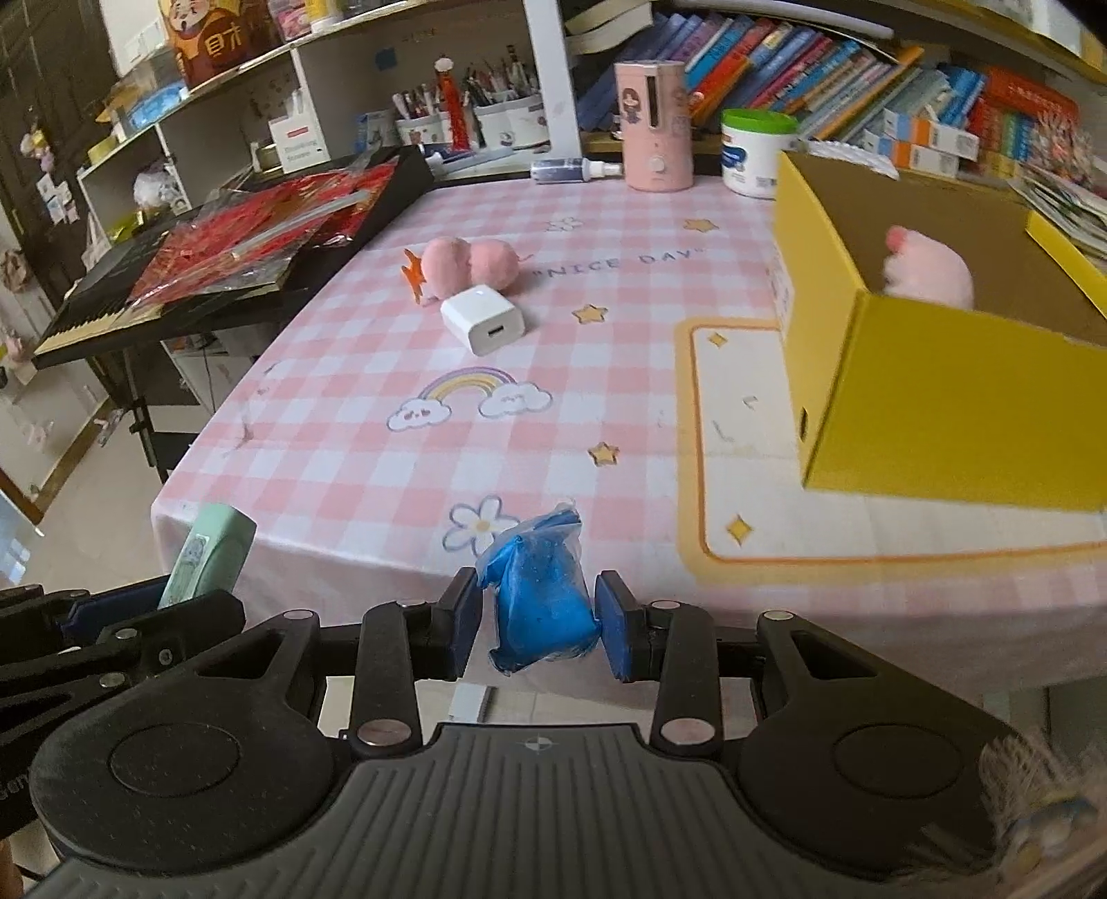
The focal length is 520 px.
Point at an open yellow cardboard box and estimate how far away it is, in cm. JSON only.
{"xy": [955, 395], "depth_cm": 17.4}
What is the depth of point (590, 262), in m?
0.445
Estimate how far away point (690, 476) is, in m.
0.268
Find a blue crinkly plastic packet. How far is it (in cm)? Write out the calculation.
Pixel: (544, 599)
Edge pixels: (495, 597), (584, 581)
Span in the image = √((584 - 495)² + (597 - 581)²) = 90 px
Actual span ≈ 2.4 cm
Distance = focal length × actual span / span in the image = 520 × 2.4 / 90 = 13.9 cm
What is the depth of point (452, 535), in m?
0.265
